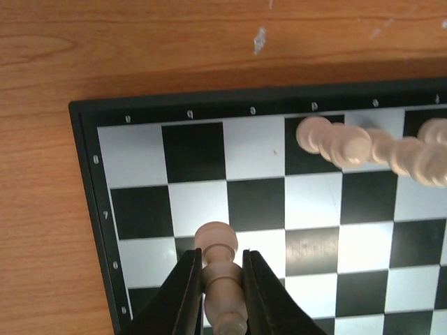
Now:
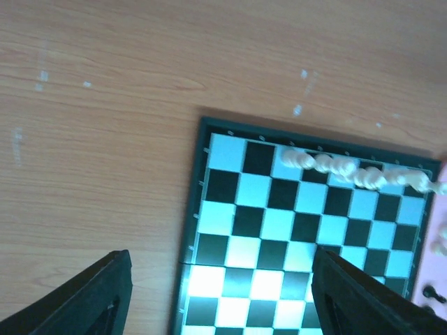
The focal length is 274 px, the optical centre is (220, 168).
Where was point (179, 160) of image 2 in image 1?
[73, 180]
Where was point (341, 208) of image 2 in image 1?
[376, 207]
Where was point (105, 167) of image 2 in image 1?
out of view
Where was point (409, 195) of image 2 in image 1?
out of view
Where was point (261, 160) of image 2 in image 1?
[199, 154]
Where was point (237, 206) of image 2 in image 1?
[178, 240]
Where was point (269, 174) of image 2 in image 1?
[223, 176]
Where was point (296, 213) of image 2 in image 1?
[289, 232]
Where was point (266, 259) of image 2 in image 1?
hidden
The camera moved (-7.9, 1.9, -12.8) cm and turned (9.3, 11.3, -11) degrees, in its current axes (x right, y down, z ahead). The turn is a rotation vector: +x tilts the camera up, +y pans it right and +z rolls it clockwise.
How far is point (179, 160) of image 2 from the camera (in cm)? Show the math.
Same point in image 1: (73, 180)
Lens distortion: small
Without the rotation = (73, 180) rotated by (-9.3, -11.3, 11) degrees = (-13, 191)
Parallax in x = -13 - 179 = -192 px
Pixels from centre = -13 - 220 = -233 px
Depth = (focal length * move right - pixels from centre * move ahead) / parallax = (274 * (-7.9) - (-233) * (-12.8)) / (-192) = (-2164.6 - 2982.4) / (-192) = -5147 / (-192) = 26.8 cm
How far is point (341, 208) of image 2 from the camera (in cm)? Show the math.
Same point in image 1: (376, 207)
Lens distortion: small
Without the rotation = (376, 207) rotated by (-9.3, -11.3, 11) degrees = (302, 272)
Parallax in y = 272 - 208 = 64 px
Pixels from centre = 272 - 168 = 104 px
Depth = (focal length * move down - pixels from centre * move ahead) / parallax = (274 * 1.9 - 104 * (-12.8)) / 64 = (520.6 - (-1331.2)) / 64 = 1851.8 / 64 = 28.9 cm
